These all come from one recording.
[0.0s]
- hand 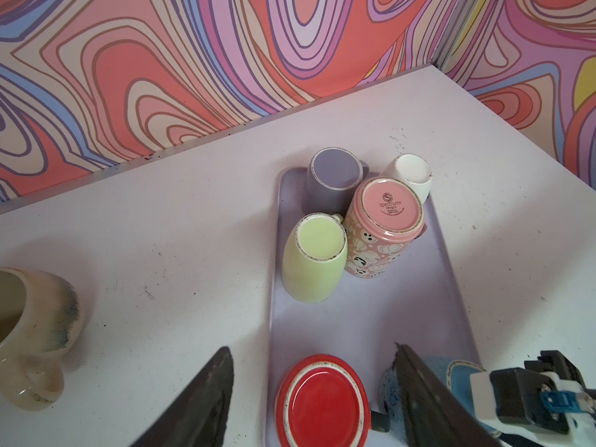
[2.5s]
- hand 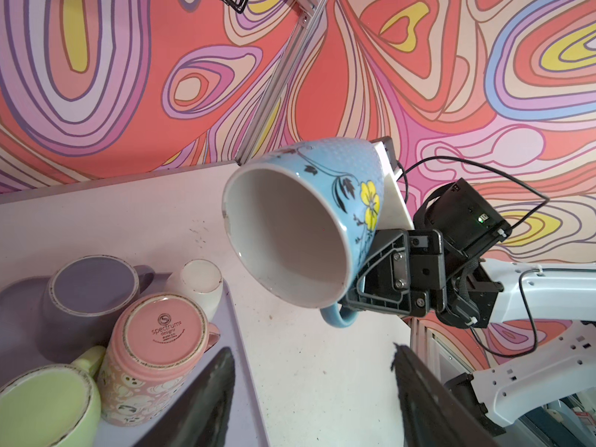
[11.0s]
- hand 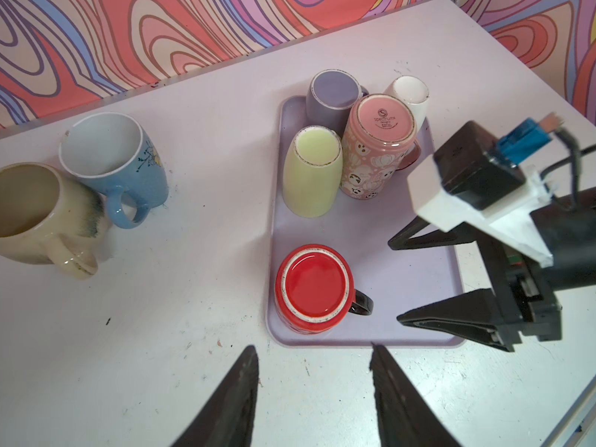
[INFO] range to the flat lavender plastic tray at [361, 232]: 36.7 cm
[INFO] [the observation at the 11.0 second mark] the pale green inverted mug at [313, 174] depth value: 29.0 cm
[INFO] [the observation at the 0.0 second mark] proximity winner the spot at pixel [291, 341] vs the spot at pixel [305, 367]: the spot at pixel [305, 367]
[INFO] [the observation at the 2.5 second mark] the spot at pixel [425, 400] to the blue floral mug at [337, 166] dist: 9.0 cm
